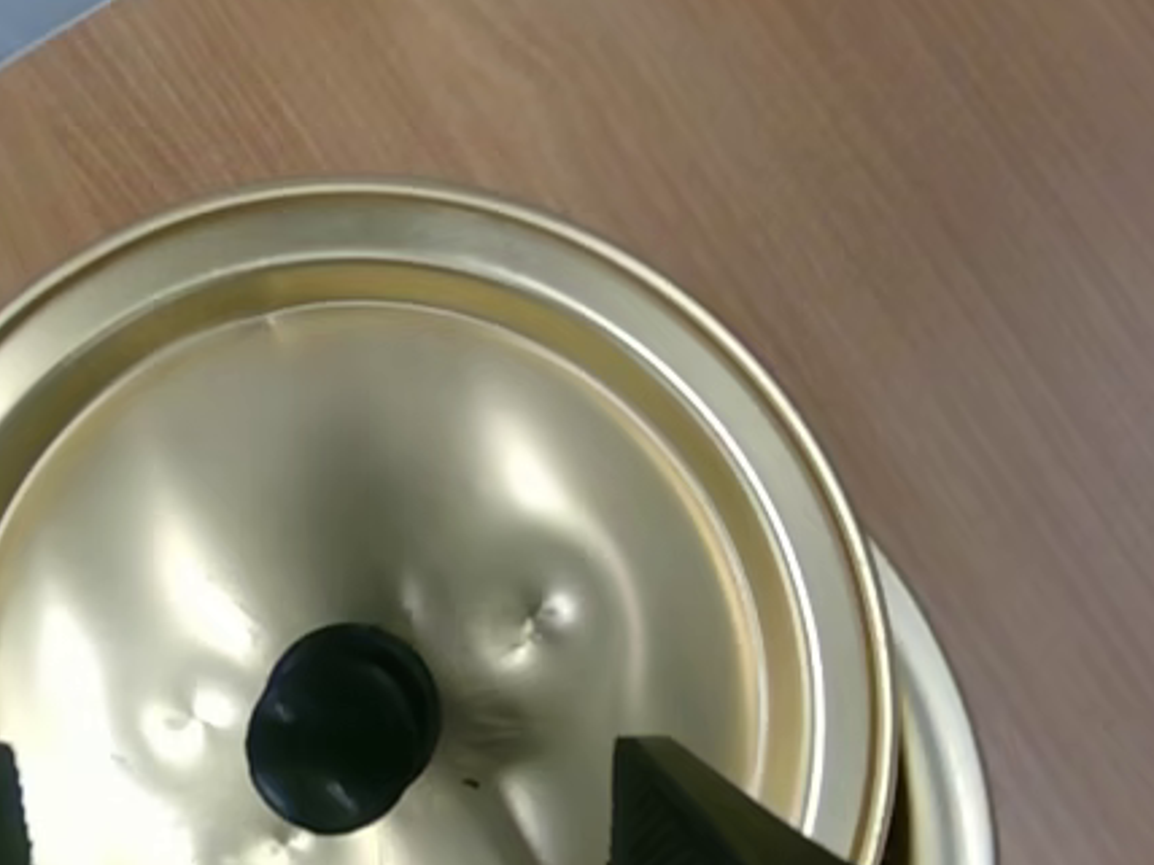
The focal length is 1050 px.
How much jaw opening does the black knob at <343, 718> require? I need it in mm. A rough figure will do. 26 mm
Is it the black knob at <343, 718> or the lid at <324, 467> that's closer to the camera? The black knob
